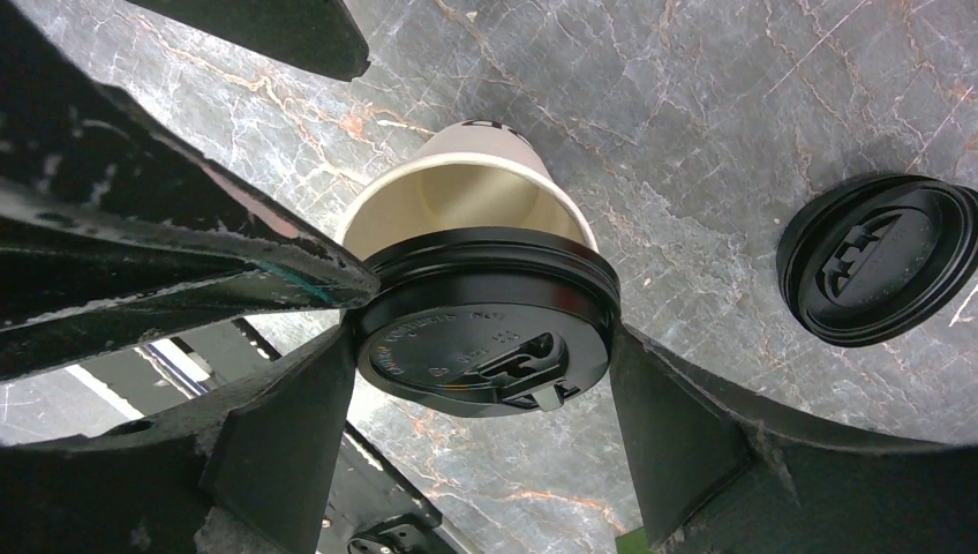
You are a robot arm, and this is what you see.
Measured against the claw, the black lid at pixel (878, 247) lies right.
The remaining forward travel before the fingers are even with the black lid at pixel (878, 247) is 8.9 cm.
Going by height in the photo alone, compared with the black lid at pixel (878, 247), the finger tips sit lower.
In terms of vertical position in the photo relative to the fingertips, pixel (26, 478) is further down.
